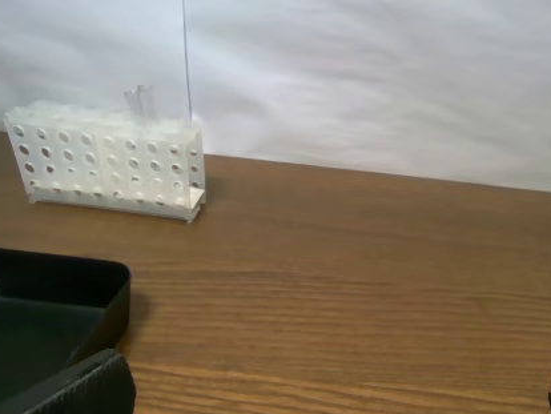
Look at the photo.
Query: Could you tell me how far to the left or right the black tray at (52, 320) is from the fingers? Reply in plain English.
Result: That's 22.3 centimetres to the left.
Query: In the direction the gripper is pointing, how far off is the black tray at (52, 320)? Reply in plain English.
Result: Looks like 18.4 centimetres.
